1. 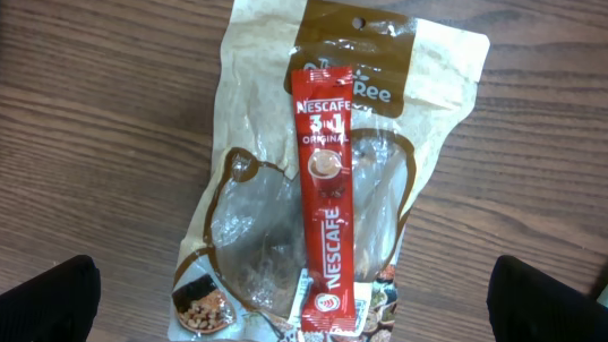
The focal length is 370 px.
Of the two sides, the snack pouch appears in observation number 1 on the right.
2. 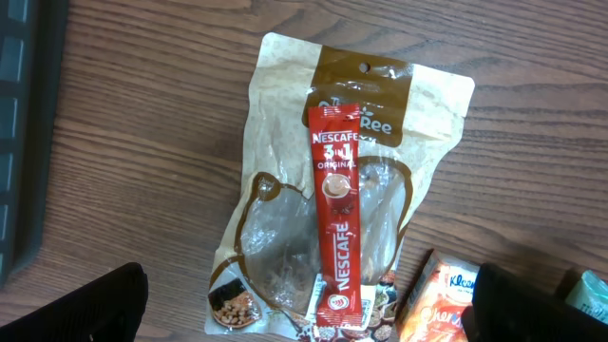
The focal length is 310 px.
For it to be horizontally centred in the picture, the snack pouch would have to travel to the left.
